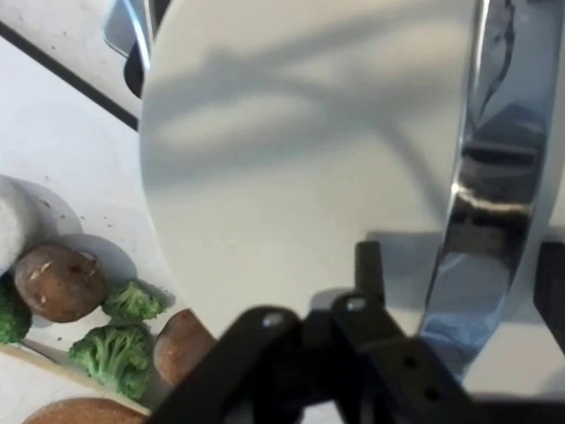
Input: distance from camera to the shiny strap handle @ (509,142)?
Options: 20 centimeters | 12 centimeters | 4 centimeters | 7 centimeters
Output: 12 centimeters
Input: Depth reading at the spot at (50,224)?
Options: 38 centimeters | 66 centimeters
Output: 38 centimeters
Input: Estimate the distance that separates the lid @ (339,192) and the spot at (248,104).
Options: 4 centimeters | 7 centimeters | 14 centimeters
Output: 4 centimeters
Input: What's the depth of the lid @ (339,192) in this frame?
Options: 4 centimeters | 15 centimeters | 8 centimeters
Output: 15 centimeters
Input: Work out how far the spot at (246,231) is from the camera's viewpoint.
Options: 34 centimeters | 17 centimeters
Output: 17 centimeters
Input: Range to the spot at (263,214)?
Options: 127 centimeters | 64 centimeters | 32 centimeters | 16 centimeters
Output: 16 centimeters
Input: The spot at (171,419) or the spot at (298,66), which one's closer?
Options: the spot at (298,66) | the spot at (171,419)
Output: the spot at (171,419)
